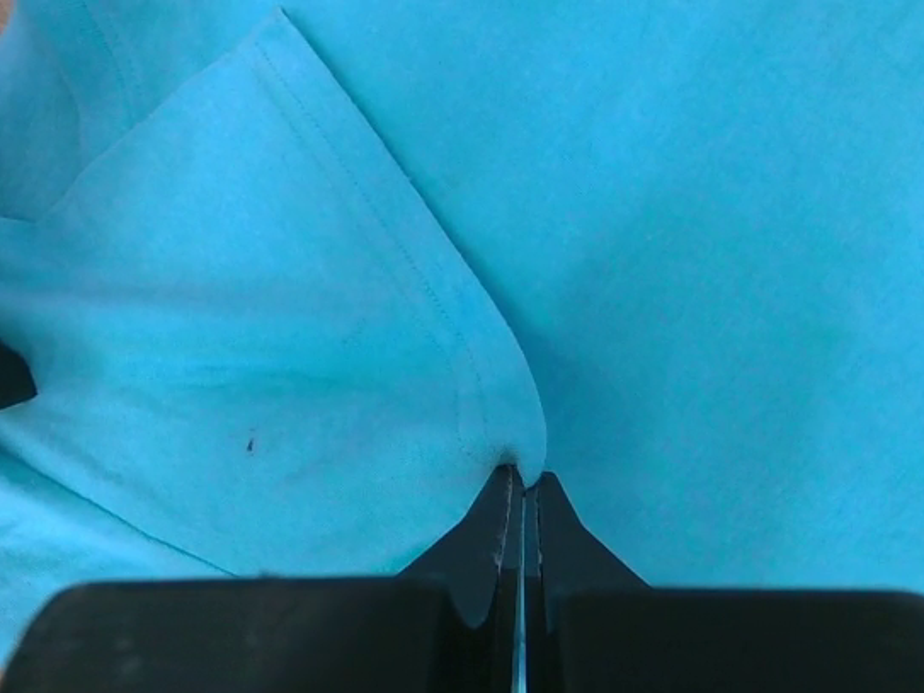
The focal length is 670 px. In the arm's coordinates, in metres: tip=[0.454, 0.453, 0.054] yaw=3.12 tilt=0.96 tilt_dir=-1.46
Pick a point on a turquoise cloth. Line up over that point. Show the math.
Turquoise cloth: at (763, 237)
Going straight down, the gripper lands at: (538, 485)
Gap right in the picture ≈ 0.057 m
Gap up in the picture ≈ 0.064 m
Picture right, in the arm's axes = (cos(yaw), sin(yaw)) = (cos(3.12), sin(3.12)) = (-1.000, 0.022)
Picture up, in the arm's axes = (-sin(yaw), cos(yaw)) = (-0.022, -1.000)
Move = gap right · picture right + gap up · picture up = 0.057 · (-1.000, 0.022) + 0.064 · (-0.022, -1.000) = (-0.058, -0.063) m
Goal = tip + move = (0.454, 0.453) + (-0.058, -0.063) = (0.396, 0.390) m
Distance to move = √((-0.058)² + (-0.063)²) = 0.086 m
Lined up to begin with (within 0.02 m)? 0.086 ≥ 0.02, so no
